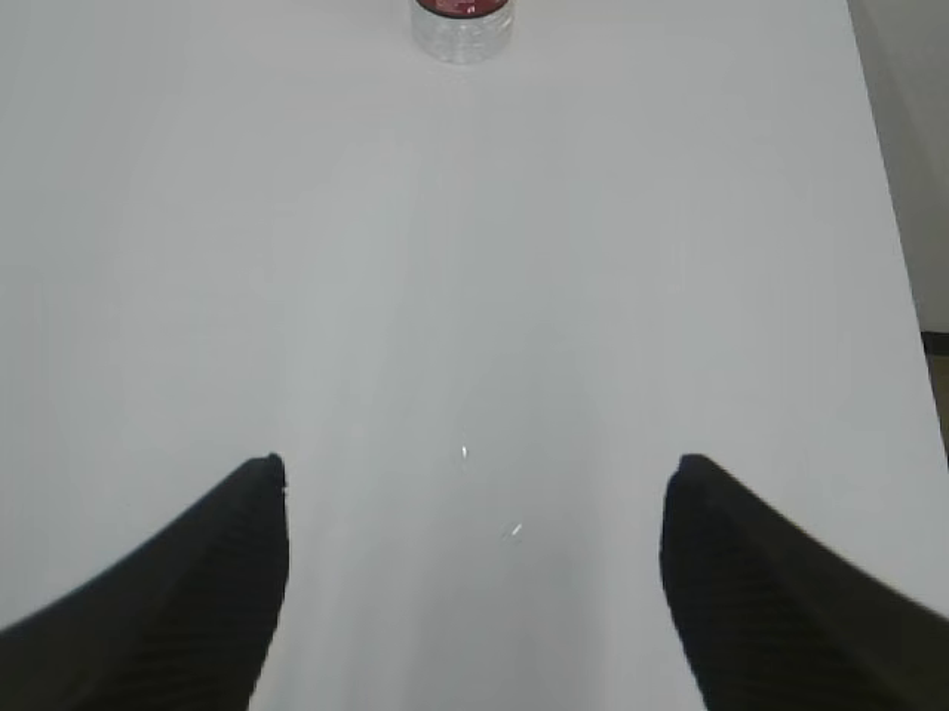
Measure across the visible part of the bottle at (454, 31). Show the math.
Real span ≈ 6.0 cm
Opposite edges: (412, 31), (510, 31)
Span in pixels = 510 − 412 = 98 px
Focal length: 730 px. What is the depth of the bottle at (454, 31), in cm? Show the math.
Depth = focal length × real span / span in pixels = 730 × 6.0 / 98 = 44.7 cm
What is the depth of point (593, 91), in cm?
44.2
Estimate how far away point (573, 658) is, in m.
0.296
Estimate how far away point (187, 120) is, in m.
0.420
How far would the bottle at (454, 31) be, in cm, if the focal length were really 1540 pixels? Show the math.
Depth = focal length × real span / span in pixels = 1540 × 6.0 / 98 = 94.3 cm
